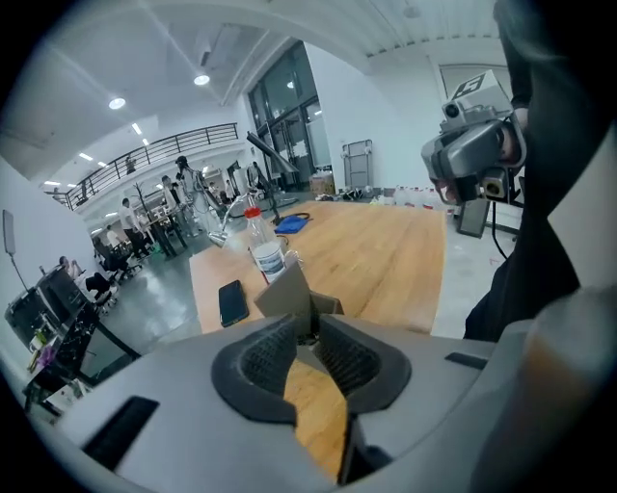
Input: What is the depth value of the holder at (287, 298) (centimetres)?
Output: The z-distance from the camera to the holder at (287, 298) is 18.2 centimetres.
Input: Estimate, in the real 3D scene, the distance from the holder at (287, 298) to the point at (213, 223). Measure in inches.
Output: The estimated distance from the point at (213, 223) to the holder at (287, 298) is 117.0 inches.
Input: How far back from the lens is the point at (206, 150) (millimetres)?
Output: From where the picture was taken, the point at (206, 150) is about 4323 millimetres away.
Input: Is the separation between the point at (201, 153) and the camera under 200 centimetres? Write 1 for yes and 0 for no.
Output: 0
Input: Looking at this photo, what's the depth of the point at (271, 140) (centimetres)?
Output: The point at (271, 140) has a depth from the camera of 445.5 centimetres.
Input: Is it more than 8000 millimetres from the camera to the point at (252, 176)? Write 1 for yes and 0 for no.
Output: 0
